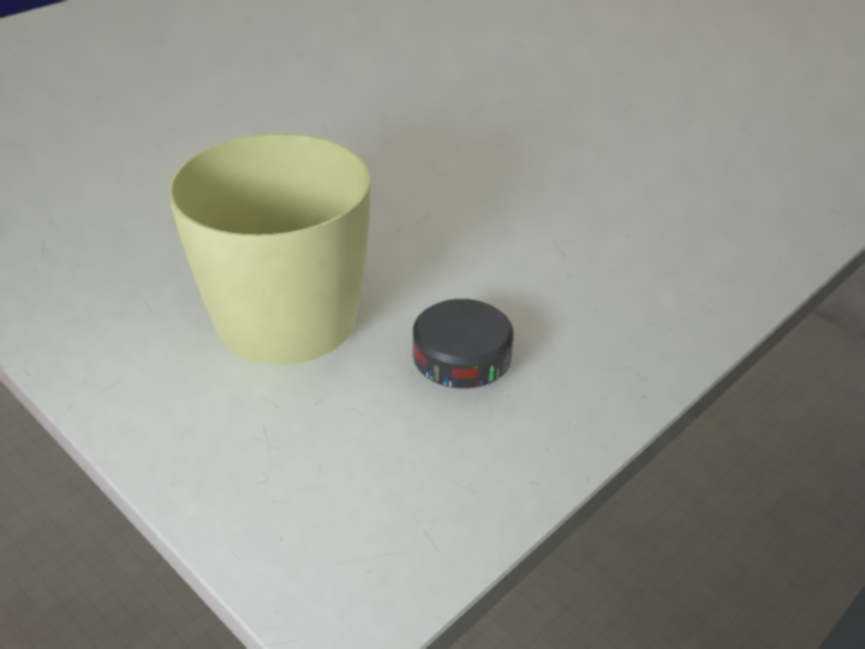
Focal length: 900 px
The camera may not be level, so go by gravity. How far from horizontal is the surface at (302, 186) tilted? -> 84 degrees
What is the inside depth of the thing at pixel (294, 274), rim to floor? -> 0.135 m
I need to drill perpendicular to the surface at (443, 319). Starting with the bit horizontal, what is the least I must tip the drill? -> 90 degrees
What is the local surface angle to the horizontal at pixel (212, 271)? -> 84 degrees
